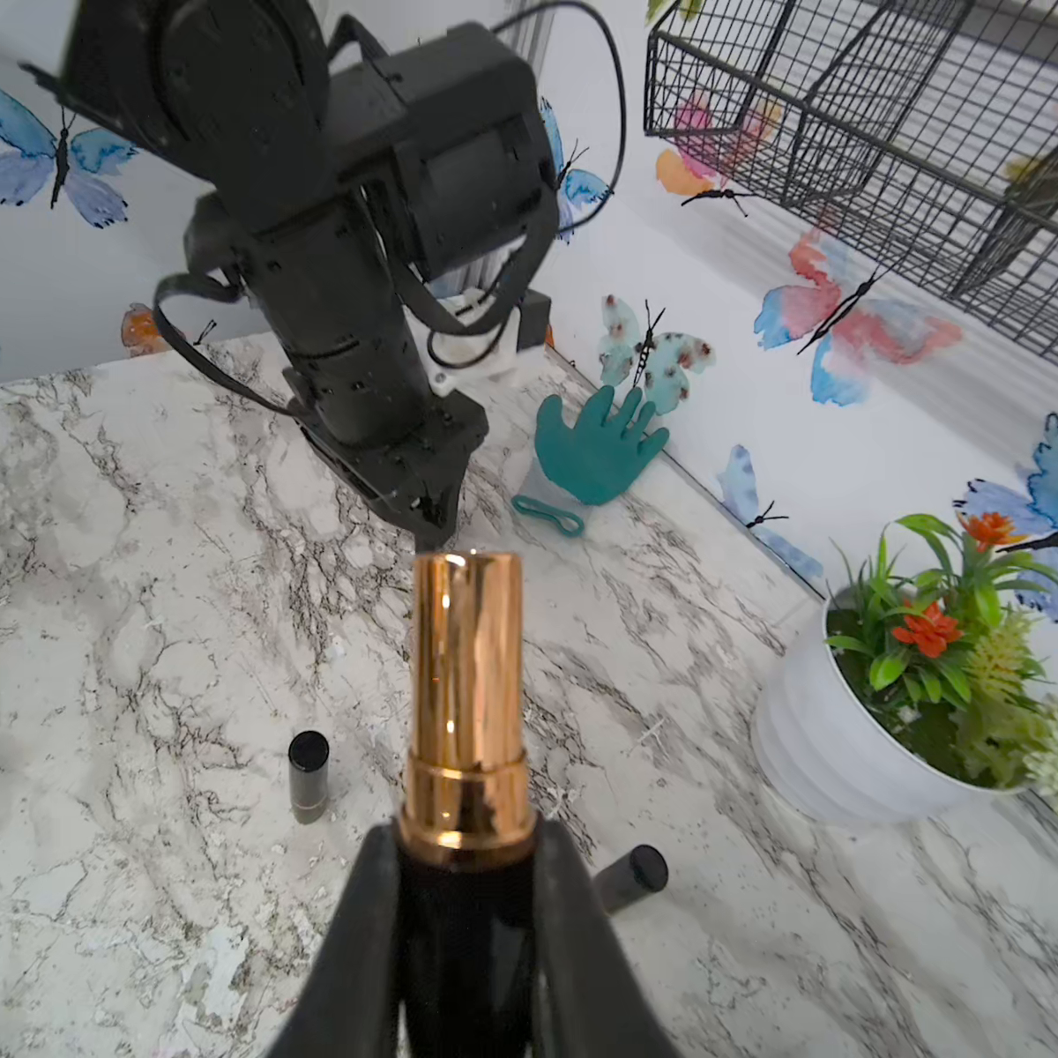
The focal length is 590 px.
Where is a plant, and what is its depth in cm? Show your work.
Position in the image: (937, 663)
Opposite edges: (830, 632), (1031, 654)
Size in the image = √((1031 − 830)² + (654 − 632)²) = 202 px
Physical size ≈ 11.2 cm
Depth = focal length × physical size / size in the image = 590 × 11.2 / 202 = 32.7 cm
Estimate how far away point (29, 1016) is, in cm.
26.8
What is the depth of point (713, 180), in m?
0.544
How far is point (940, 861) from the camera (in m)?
0.403
